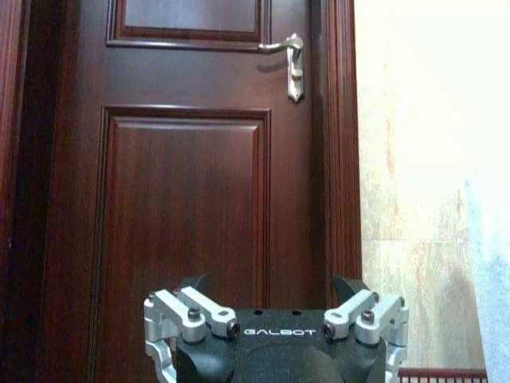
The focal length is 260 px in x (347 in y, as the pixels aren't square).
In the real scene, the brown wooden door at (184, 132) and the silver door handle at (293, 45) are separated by 33.9 cm, point to point.
